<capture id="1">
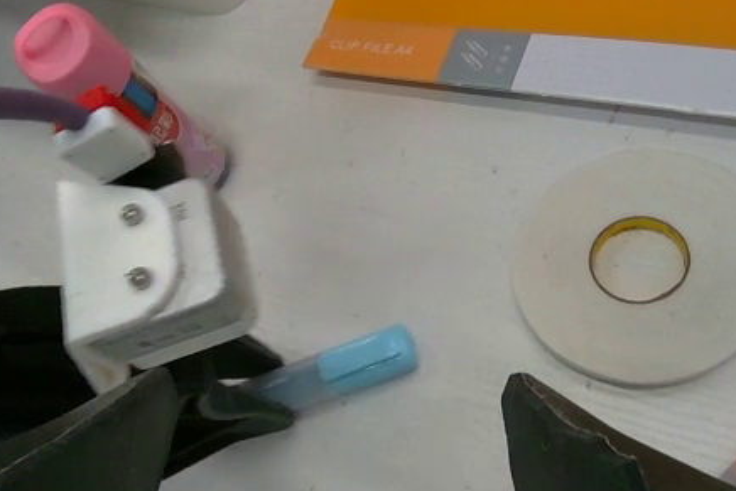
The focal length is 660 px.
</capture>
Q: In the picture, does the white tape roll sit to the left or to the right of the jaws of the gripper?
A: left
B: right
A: B
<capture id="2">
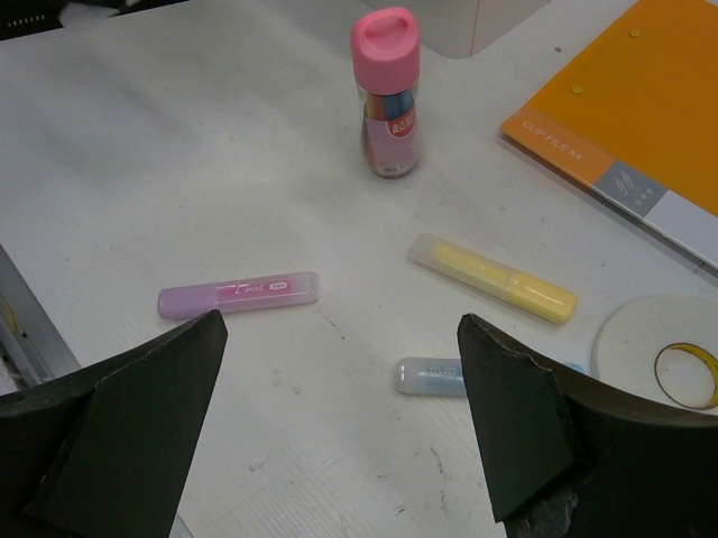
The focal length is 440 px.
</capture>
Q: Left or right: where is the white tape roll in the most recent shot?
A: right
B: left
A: A
